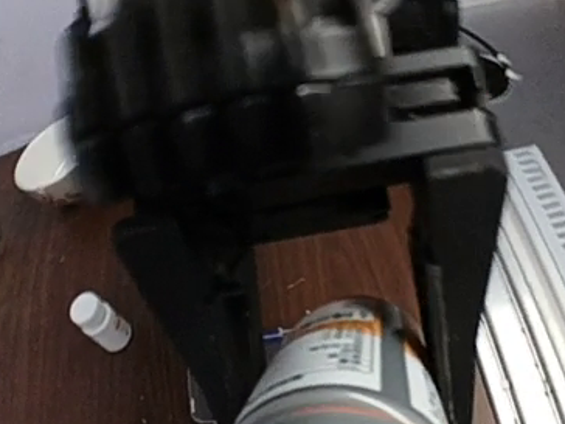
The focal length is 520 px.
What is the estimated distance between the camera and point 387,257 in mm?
440

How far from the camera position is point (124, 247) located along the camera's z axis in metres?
0.120

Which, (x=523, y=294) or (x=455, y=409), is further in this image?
(x=523, y=294)

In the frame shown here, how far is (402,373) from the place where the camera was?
0.340ft

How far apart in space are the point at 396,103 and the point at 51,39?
701mm

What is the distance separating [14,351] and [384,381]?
1.660ft

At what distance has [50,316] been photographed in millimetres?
503

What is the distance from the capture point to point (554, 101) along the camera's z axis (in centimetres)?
49.9

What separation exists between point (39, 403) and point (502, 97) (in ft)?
1.853

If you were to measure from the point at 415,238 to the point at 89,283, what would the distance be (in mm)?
458

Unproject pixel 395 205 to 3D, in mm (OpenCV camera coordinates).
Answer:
(100, -6, 458)

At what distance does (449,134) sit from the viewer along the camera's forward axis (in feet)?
0.365

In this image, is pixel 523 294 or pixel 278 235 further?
pixel 523 294

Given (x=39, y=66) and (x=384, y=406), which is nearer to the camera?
(x=384, y=406)

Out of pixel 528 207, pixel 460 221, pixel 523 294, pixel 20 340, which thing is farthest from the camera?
pixel 20 340

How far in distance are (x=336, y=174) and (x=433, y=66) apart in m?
0.036

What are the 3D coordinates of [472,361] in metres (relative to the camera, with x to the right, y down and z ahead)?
(0.046, 0.036, 0.118)

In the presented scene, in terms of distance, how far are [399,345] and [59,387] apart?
0.427m

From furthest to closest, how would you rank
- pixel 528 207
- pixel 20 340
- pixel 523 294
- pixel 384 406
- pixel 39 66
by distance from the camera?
pixel 39 66
pixel 20 340
pixel 528 207
pixel 523 294
pixel 384 406

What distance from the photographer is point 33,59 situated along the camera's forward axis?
27.39 inches

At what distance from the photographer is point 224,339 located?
126mm

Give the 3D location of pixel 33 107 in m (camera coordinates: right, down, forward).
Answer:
(-0.395, -0.167, 0.757)

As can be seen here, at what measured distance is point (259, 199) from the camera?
138mm
